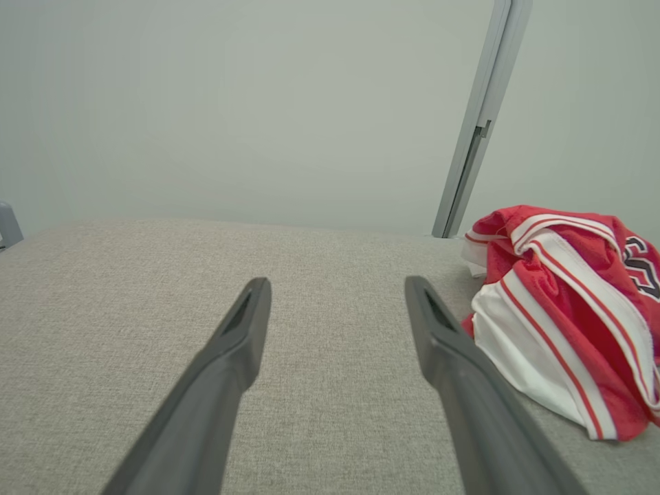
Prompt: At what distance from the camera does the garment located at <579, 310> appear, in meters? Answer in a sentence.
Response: The garment located at <579, 310> has a depth from the camera of 0.222 meters.

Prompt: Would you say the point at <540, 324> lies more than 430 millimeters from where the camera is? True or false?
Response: false

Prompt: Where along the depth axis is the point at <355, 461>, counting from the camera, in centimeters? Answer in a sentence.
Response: In camera coordinates, the point at <355, 461> has a depth of 18.5 centimeters.

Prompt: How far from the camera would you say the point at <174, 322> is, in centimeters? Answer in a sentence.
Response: The camera sees the point at <174, 322> at a depth of 27.1 centimeters.

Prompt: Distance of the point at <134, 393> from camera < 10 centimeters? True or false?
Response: false

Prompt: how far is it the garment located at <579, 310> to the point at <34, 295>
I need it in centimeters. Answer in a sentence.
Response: The direct distance between the garment located at <579, 310> and the point at <34, 295> works out to 43.6 centimeters.

